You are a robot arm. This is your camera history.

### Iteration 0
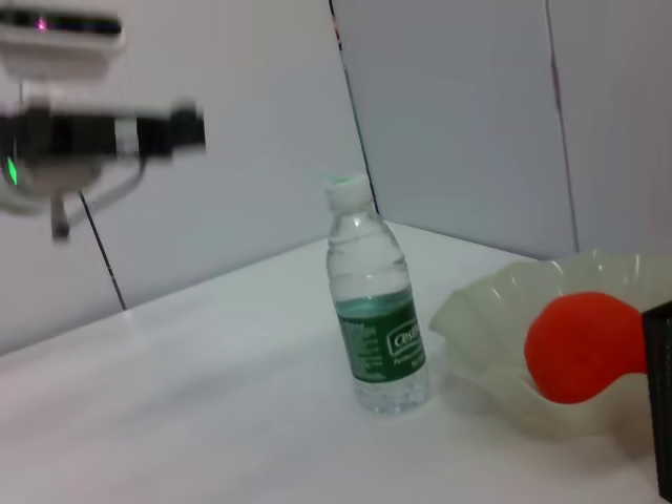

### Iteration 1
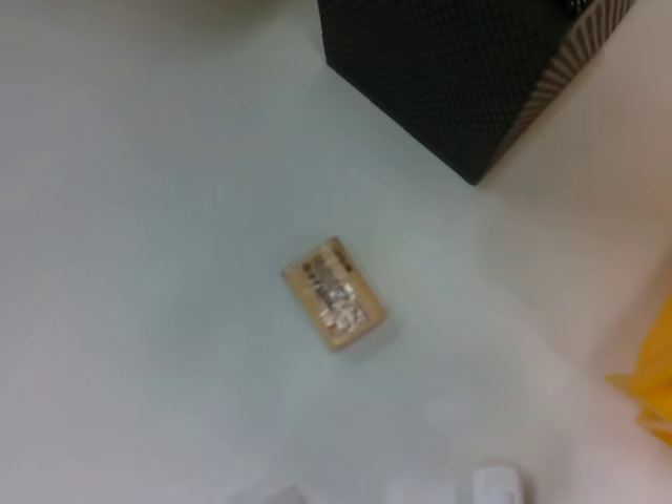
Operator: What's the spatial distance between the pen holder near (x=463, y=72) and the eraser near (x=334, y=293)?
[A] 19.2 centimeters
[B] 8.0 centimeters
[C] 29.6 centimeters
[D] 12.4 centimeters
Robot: B
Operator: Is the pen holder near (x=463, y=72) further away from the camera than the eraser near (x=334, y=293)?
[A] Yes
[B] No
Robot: B
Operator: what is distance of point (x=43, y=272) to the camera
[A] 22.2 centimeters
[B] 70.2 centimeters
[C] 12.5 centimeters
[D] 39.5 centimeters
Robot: A
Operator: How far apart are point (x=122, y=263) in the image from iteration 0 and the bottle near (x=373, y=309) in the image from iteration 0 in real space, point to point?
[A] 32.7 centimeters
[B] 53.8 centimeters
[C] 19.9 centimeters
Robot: B
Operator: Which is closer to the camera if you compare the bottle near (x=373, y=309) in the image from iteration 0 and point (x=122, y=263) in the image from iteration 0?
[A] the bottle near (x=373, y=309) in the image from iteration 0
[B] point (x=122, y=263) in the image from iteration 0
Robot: A
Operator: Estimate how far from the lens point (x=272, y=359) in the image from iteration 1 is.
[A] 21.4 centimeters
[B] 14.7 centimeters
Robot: A
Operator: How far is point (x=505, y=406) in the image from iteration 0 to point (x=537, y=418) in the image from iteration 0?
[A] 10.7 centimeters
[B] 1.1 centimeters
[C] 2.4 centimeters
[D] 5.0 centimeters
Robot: C
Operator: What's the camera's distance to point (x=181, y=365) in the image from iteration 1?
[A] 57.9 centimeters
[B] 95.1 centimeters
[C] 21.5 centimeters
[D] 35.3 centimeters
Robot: C
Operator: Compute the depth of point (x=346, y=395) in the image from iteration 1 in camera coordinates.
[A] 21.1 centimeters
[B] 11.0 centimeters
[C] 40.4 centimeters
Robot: A
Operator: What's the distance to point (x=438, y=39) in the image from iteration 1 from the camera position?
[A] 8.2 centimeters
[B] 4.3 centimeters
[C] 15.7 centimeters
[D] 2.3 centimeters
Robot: C
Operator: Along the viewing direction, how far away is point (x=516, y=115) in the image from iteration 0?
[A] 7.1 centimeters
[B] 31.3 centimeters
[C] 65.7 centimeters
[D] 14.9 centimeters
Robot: C
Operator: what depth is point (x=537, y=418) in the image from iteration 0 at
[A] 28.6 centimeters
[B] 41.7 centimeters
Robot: B
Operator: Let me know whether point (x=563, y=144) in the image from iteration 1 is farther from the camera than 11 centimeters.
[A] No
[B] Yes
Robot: B
